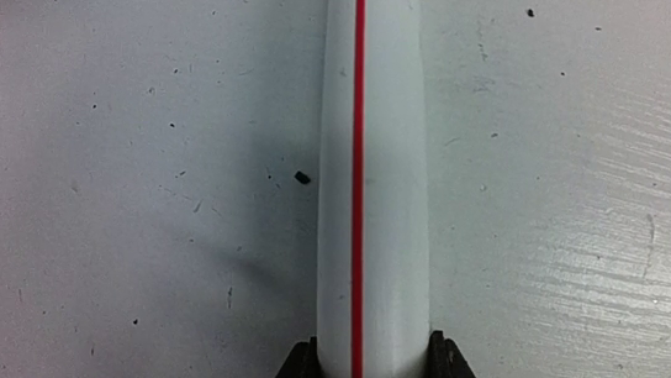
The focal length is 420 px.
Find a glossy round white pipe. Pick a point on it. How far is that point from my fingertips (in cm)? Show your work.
Where the fingertips would meet: pixel (380, 355), depth ≈ 9.4 cm
Glossy round white pipe: pixel (392, 101), depth ≈ 10.6 cm
Forward = object depth - fingertip depth = 10.6 - 9.4 = 1.2 cm
Right of the fingertips ≈ 0.3 cm
Down from the fingertips ≈ -6.2 cm
Distance = √(forward² + right² + down²) = √(1.2² + 0.3² + (-6.2)²) = 6.3 cm
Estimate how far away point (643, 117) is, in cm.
9.8
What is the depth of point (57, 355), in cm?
12.4
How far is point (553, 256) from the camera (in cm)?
9.5
